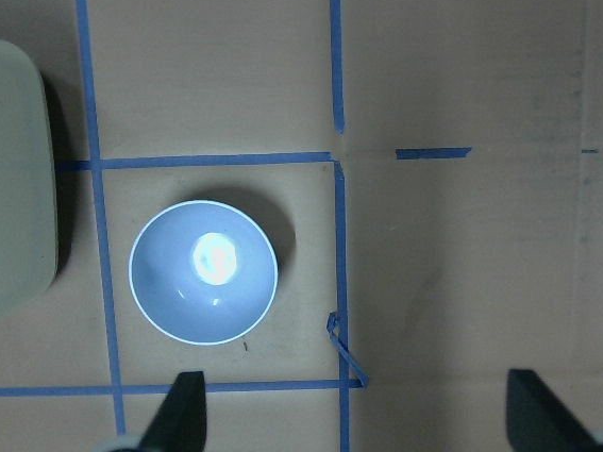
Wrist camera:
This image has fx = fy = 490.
the bowl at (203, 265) horizontal offset from tool tip: left 13.1 cm
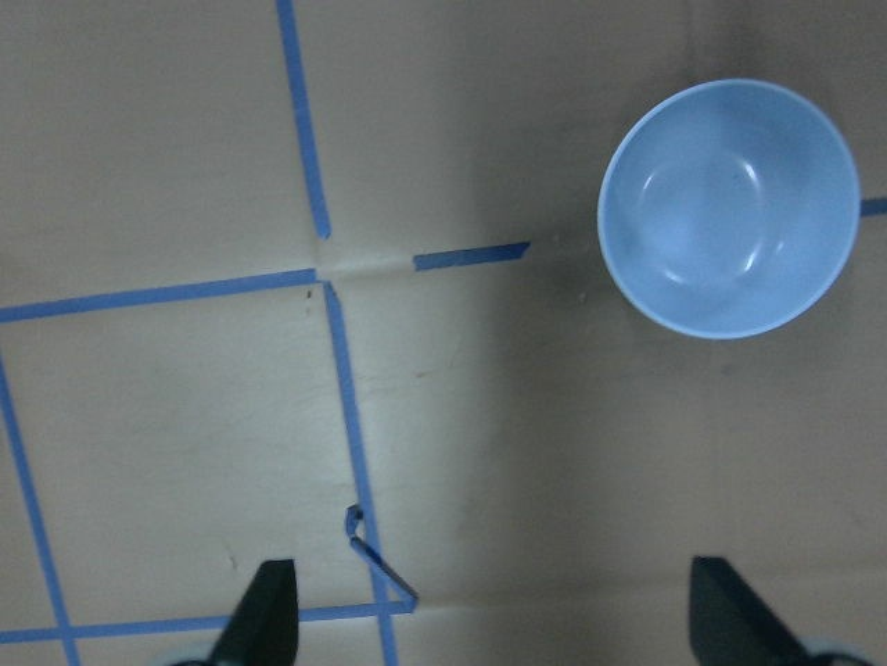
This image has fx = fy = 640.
the bowl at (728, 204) horizontal offset from tool tip: right 15.7 cm
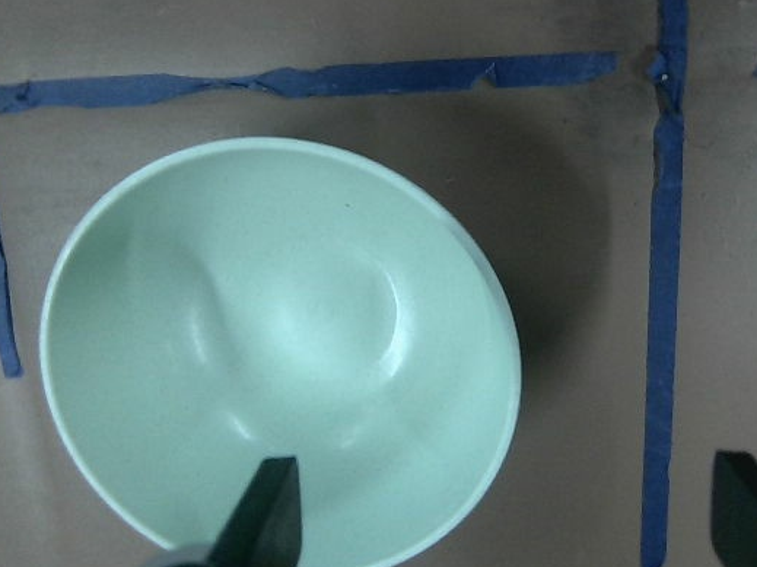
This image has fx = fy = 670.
the bowl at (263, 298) horizontal offset from tool tip: left 7.9 cm
